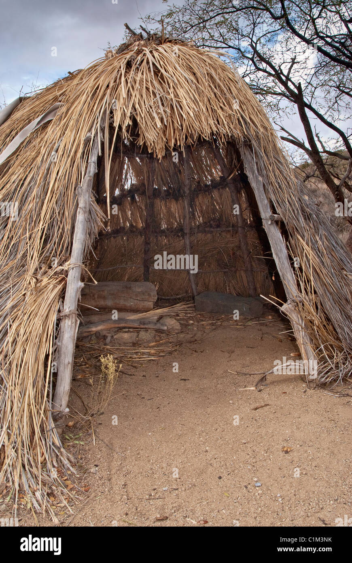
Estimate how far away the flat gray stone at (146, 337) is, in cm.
519.1
